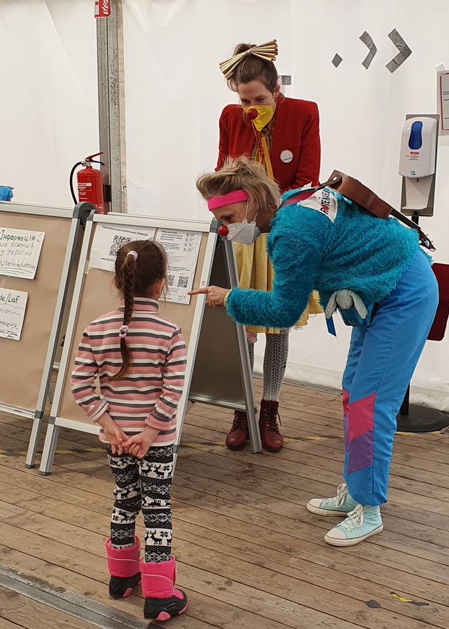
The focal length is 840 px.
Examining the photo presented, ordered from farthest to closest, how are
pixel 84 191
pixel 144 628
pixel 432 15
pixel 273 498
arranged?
1. pixel 84 191
2. pixel 432 15
3. pixel 273 498
4. pixel 144 628

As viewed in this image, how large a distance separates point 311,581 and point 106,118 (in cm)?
323

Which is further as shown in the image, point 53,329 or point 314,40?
point 314,40

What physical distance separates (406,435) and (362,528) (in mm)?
1121

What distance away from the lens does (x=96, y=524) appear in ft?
9.93

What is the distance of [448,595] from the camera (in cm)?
260

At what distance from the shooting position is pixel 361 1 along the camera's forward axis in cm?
407

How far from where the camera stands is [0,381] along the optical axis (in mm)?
3671

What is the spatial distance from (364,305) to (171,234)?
96 centimetres

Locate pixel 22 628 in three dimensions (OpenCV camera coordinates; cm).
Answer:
(-57, 88, 237)

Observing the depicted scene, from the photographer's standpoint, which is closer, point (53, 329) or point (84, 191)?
point (53, 329)

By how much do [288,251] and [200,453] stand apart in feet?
4.92

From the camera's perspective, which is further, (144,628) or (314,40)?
(314,40)

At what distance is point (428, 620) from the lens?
8.08 feet

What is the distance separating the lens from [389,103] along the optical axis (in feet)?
13.4

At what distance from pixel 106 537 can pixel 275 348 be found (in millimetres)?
1159

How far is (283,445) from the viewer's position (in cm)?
382

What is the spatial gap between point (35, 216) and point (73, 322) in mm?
559

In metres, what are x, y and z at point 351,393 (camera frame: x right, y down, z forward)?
(0.42, 0.26, 2.82)

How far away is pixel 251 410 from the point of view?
3567mm

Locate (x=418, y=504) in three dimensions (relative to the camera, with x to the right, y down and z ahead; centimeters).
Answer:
(74, 73, 325)

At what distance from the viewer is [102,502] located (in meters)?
3.21

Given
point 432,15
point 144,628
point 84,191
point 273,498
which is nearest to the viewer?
point 144,628
